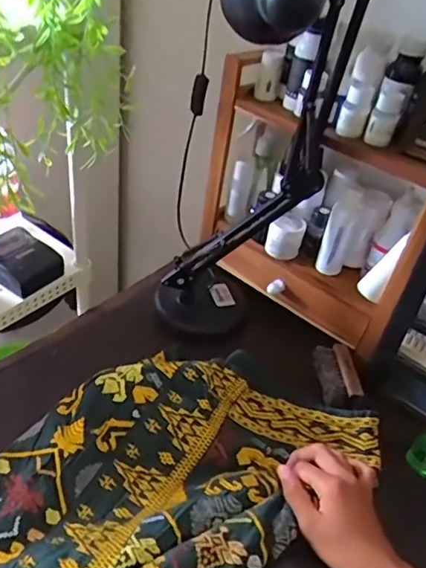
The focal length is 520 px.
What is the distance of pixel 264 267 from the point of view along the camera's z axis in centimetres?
78.0

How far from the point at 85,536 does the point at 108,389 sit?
16.4 cm

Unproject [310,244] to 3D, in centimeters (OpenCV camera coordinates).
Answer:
(13.4, -5.4, 72.7)

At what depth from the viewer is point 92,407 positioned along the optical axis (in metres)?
0.586

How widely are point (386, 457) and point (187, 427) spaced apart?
25.5 centimetres

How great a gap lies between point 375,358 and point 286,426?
149mm

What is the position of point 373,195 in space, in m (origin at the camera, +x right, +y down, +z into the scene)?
(0.215, -0.119, 0.711)

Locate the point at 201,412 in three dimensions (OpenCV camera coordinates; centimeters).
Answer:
(-1.4, 15.1, 60.3)

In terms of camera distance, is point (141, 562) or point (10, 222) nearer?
point (141, 562)

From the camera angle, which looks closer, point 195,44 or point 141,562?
point 141,562

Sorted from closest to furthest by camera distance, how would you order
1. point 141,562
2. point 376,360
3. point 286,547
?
point 141,562
point 286,547
point 376,360

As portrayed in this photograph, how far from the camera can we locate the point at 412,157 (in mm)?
610

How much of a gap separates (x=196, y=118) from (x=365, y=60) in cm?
27.7

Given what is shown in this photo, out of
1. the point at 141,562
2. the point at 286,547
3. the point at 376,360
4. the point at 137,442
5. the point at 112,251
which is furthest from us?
the point at 112,251

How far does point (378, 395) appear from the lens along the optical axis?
0.728 meters

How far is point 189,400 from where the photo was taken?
1.993ft

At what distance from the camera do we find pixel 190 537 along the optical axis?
1.639 feet

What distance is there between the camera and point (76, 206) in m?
0.660

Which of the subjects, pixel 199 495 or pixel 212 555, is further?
pixel 199 495

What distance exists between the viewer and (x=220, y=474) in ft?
1.871

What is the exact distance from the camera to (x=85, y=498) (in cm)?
53.4

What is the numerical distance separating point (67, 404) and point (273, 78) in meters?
0.475

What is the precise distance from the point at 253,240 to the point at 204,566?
440 mm
